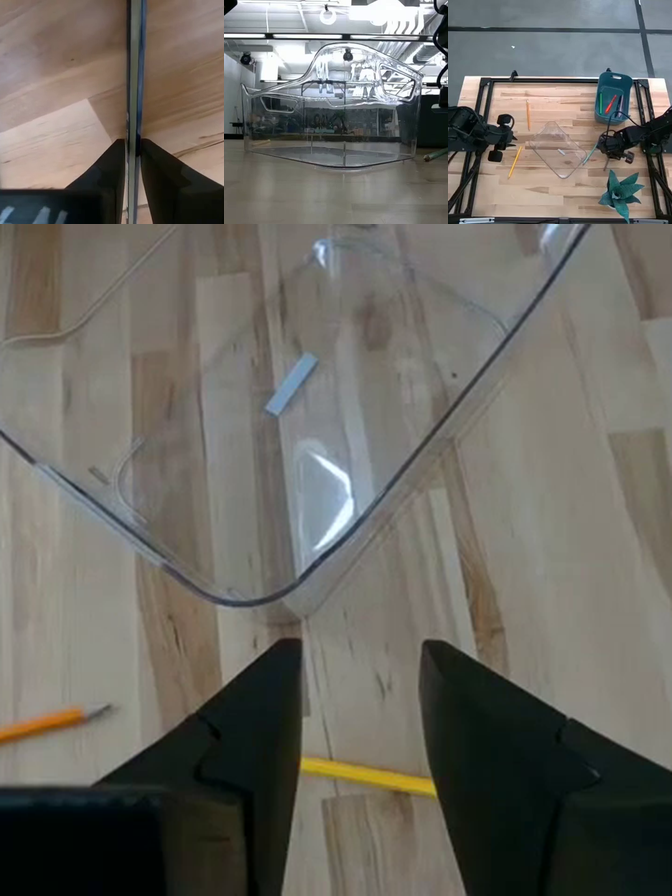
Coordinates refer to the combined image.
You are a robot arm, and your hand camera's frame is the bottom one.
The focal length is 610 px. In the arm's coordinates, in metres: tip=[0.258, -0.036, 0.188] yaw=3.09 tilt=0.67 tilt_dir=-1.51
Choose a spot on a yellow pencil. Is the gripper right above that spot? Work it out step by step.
Yellow pencil: pixel (369, 773)
Going straight down, the gripper lands at: (372, 729)
Offset right in the image ≈ -0.002 m
Offset up in the image ≈ -0.021 m
Image right, in the arm's axes = (cos(yaw), sin(yaw)) = (cos(3.09), sin(3.09)) = (-0.999, 0.052)
Image up, in the arm's axes = (-sin(yaw), cos(yaw)) = (-0.052, -0.999)
Move = offset right × image right + offset up × image up = -0.002 × (-0.999, 0.052) + (-0.021) × (-0.052, -0.999) = (0.003, 0.021) m
Target = tip + move = (0.258, -0.036) + (0.003, 0.021) = (0.261, -0.015) m
Distance to move = √(0.003² + 0.021²) = 0.021 m
Lined up (within 0.02 m)? 0.021 ≥ 0.02, so no
